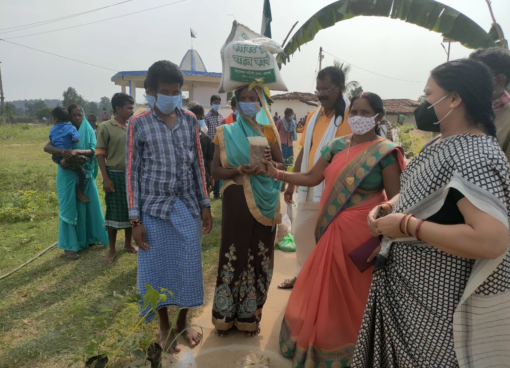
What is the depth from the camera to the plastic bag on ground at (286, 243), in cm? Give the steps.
Opposite edges: (287, 233), (287, 252)
True size parallel to the image plane ≈ 27.7 cm
Size in the image = 252 - 233 = 19 px
Focal length ≈ 330 px
Distance from the camera = focal length * true size / size in the image = 330 * 27.7 / 19 = 481.1 cm
